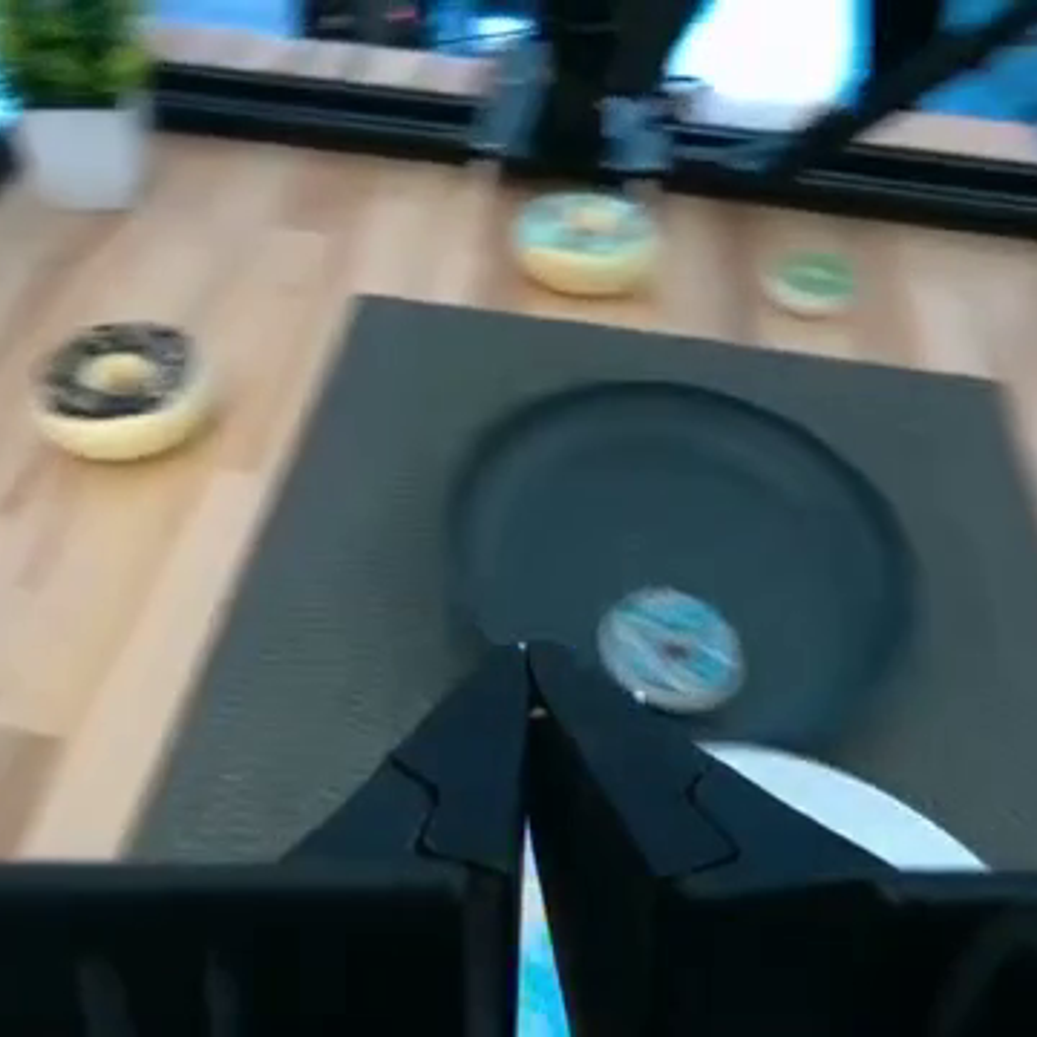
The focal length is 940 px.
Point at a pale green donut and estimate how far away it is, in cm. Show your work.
Pixel: (589, 237)
Opposite edges: (514, 244), (658, 244)
Size in pixels = 658 - 514 = 144 px
Real size ≈ 8.4 cm
Depth = focal length · real size / size in pixels = 940 · 8.4 / 144 = 54.8 cm
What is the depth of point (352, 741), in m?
0.34
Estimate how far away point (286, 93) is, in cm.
68.8
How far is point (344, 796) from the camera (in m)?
0.33
